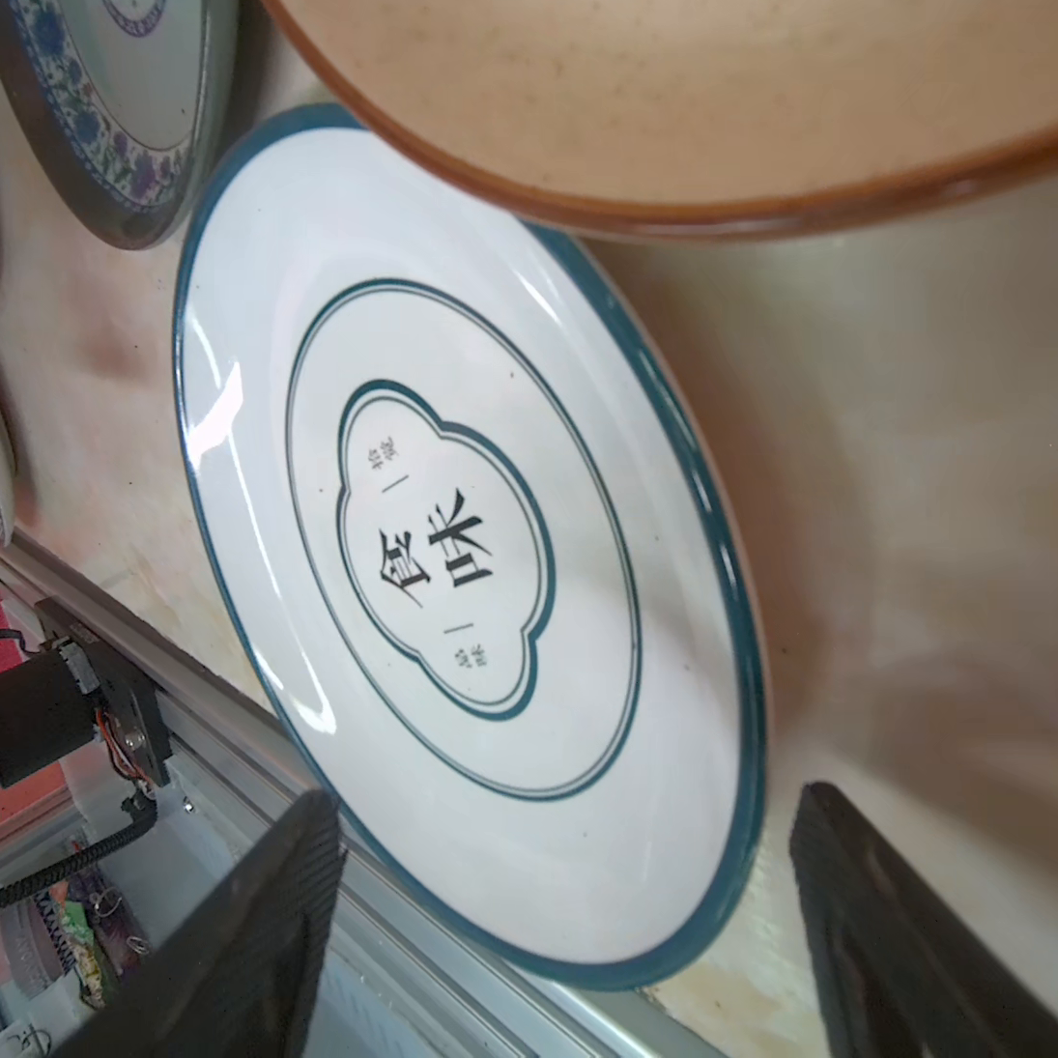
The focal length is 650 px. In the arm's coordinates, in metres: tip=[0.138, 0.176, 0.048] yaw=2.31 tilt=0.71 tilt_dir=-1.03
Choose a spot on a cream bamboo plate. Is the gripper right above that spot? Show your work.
Cream bamboo plate: at (661, 65)
Going straight down, the gripper lands at: (668, 702)
Error right in the picture: about -0.001 m
Error up in the picture: about 0.094 m
Picture right, in the arm's axes = (cos(yaw), sin(yaw)) = (cos(2.31), sin(2.31)) = (-0.674, 0.739)
Picture up, in the arm's axes = (-sin(yaw), cos(yaw)) = (-0.739, -0.674)
Move = error right * picture right + error up * picture up = -0.001 * (-0.674, 0.739) + 0.094 * (-0.739, -0.674) = (-0.069, -0.064) m
Target = tip + move = (0.138, 0.176) + (-0.069, -0.064) = (0.069, 0.112) m
Length of the move = sqrt((-0.069)^2 + (-0.064)^2) = 0.094 m
Lined up (within 0.02 m)? 0.094 >= 0.02, so no
